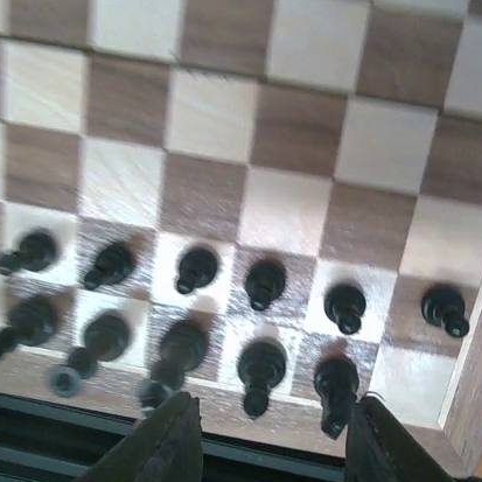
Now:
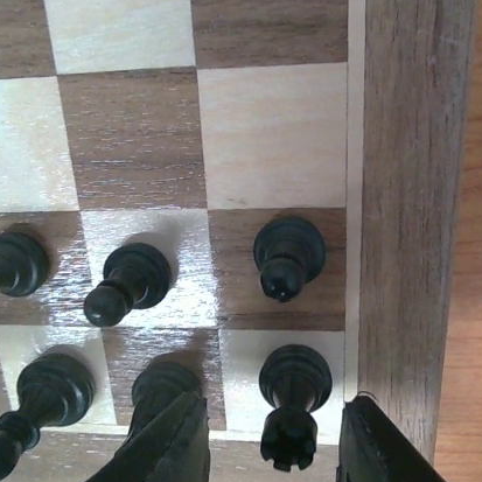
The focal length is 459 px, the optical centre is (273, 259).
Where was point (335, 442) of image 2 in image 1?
[429, 427]
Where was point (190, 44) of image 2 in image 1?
[418, 181]
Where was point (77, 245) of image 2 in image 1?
[306, 278]
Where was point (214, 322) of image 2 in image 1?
[378, 340]
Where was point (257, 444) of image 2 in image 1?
hidden
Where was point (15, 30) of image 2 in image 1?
[316, 148]
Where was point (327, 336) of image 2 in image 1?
[445, 360]
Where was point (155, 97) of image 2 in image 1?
[388, 204]
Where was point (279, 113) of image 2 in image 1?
[457, 229]
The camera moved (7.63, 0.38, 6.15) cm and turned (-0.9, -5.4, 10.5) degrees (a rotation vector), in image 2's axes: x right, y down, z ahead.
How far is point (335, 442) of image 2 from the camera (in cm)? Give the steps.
Same point in image 1: (429, 427)
Lens distortion: small
With the camera's turn undone = (429, 427) rotated by (0.9, 5.4, -10.5) degrees = (507, 389)
Shift in x = 507 − 335 = 172 px
Pixels from centre = 507 − 273 = 234 px
Depth = (focal length × move right − pixels from centre × move ahead) / shift = (459 × 7.63 − 234 × 6.15) / 172 = (3502.17 − 1439.1) / 172 = 2063.07 / 172 = 12.0 cm
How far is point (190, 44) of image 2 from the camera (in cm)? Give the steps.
Same point in image 1: (418, 181)
Lens distortion: small
With the camera's turn undone = (418, 181) rotated by (0.9, 5.4, -10.5) degrees = (449, 141)
Shift in x = 449 − 190 = 259 px
Pixels from centre = 449 − 273 = 176 px
Depth = (focal length × move right − pixels from centre × move ahead) / shift = (459 × 7.63 − 176 × 6.15) / 259 = (3502.17 − 1082.4) / 259 = 2419.77 / 259 = 9.3 cm
